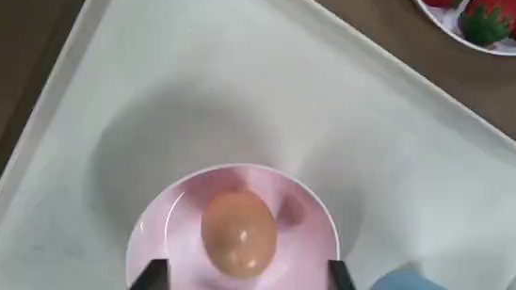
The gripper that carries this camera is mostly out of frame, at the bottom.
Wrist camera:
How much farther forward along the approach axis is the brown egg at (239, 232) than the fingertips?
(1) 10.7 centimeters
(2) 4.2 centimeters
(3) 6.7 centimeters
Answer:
(2)
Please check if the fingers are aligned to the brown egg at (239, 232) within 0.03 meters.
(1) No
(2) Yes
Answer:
(2)
